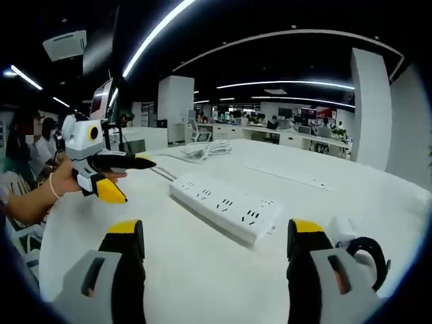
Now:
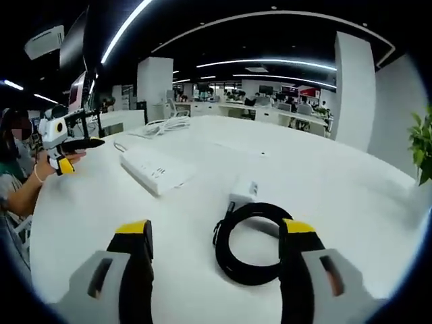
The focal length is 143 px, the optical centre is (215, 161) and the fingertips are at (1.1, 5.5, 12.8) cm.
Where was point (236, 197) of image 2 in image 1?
[344, 237]
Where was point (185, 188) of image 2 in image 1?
[280, 233]
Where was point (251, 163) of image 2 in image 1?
[319, 196]
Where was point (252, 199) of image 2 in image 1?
[354, 236]
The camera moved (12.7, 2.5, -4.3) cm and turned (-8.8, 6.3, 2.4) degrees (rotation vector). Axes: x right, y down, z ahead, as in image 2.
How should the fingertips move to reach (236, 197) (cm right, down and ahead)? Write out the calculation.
Same point in image 1: (344, 237)
Lens distortion: too large to triangulate
Estimated depth: about 17.6 cm
Right of the camera: about 2.7 cm
Down from the camera: about 4.6 cm
Offset = (right, down, depth) - fingertips = (2.7, 4.6, 17.6) - (1.1, 5.5, 12.8) = (1.6, -0.9, 4.8) cm
Would closing now pinch that exact spot? no
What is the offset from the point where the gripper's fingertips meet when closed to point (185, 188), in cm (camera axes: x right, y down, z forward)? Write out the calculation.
Same point in image 1: (280, 233)
Lens distortion: too large to triangulate
Estimated depth: about 24.7 cm
Right of the camera: about -5.3 cm
Down from the camera: about 4.9 cm
Offset = (right, down, depth) - fingertips = (-5.3, 4.9, 24.7) - (1.1, 5.5, 12.8) = (-6.4, -0.6, 11.9) cm
Would closing now pinch that exact spot? no
